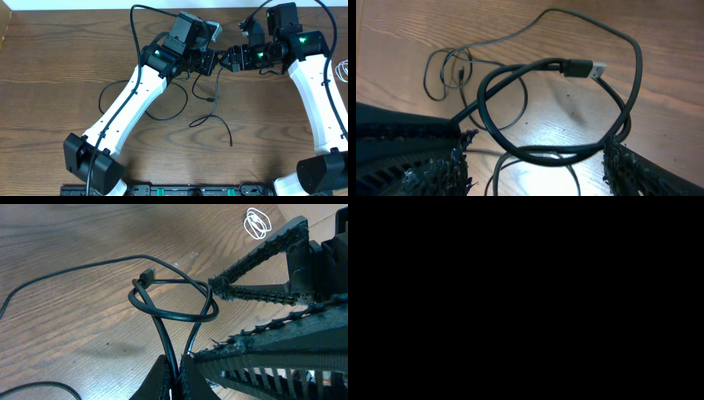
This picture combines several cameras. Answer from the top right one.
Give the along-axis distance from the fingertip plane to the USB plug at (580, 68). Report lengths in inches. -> 2 in
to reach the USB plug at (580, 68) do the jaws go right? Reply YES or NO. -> YES
